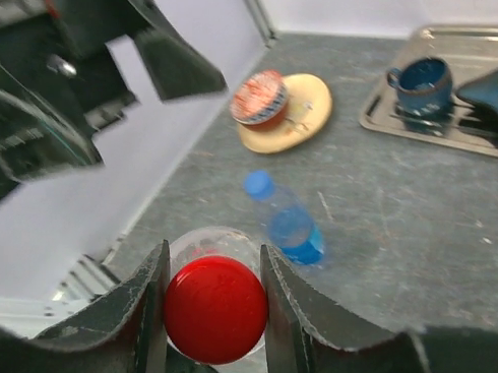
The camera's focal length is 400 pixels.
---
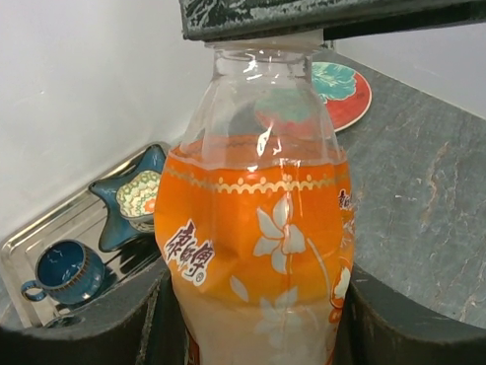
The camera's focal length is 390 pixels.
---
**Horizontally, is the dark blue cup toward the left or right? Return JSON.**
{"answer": "left"}

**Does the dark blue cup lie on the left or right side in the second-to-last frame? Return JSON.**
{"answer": "right"}

